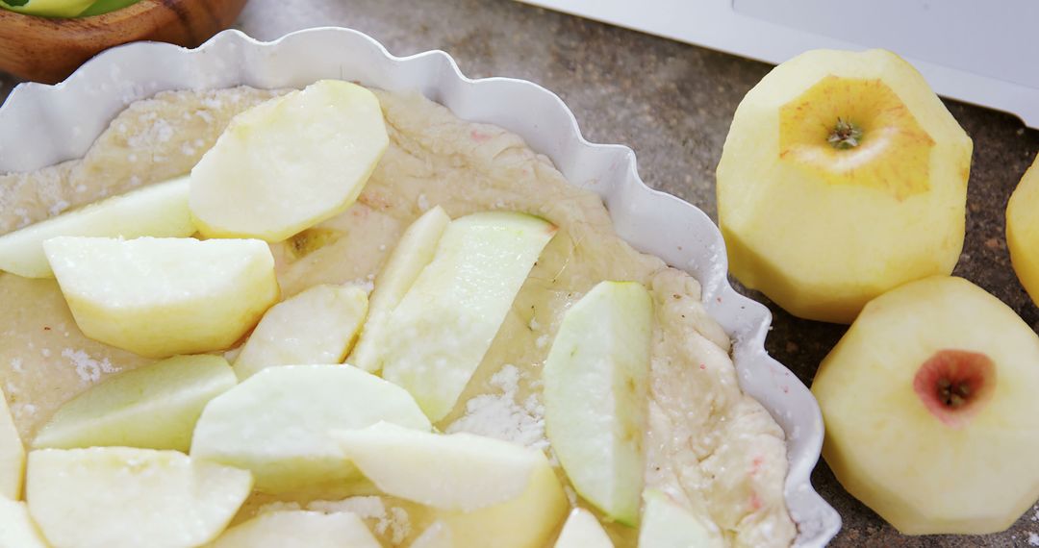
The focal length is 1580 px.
1. Would the apple slice at column 600, row 395 go between two walls 5cm apart? (yes/no)
yes
2. What's the physical length of the apple slice at column 600, row 395?
6.5cm
